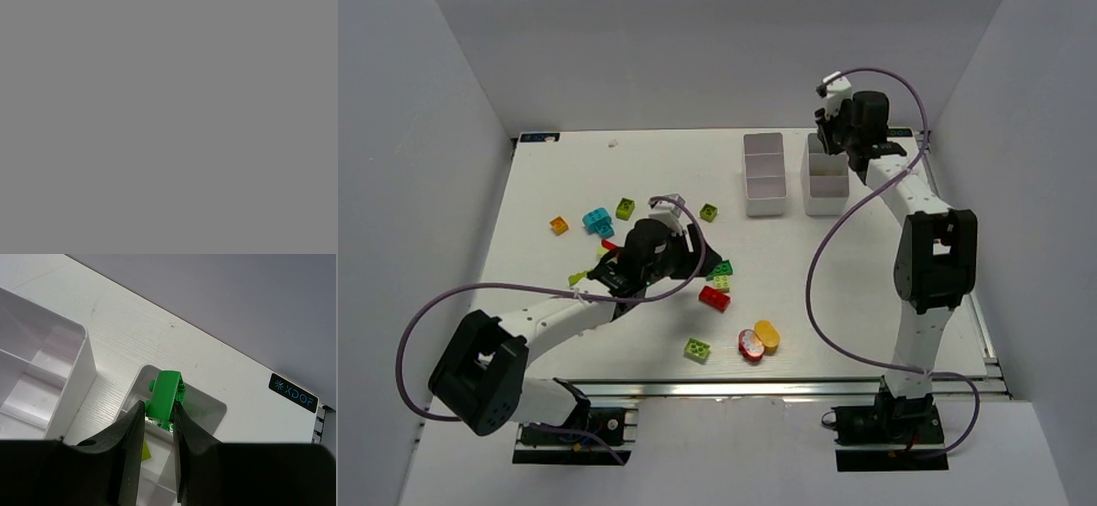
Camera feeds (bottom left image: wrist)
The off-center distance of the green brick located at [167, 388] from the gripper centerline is 0.2 inches right.
